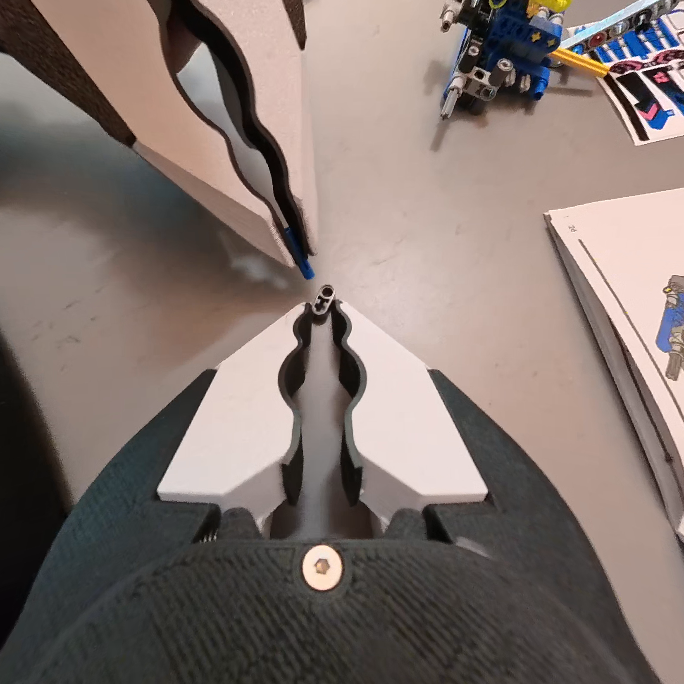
depth margin pixel (x=82, y=142) over pixel (x=314, y=464) ... 5 centimetres
range to pixel (x=8, y=443) ... 13 centimetres
pixel (x=521, y=93) distance from viewpoint ... 17 centimetres
depth at pixel (x=5, y=632) ... 10 centimetres
pixel (x=194, y=213) distance from lens ... 17 centimetres
estimated depth of pixel (x=478, y=244) ... 16 centimetres
distance from pixel (x=194, y=213) to pixel (x=314, y=464) ... 14 centimetres
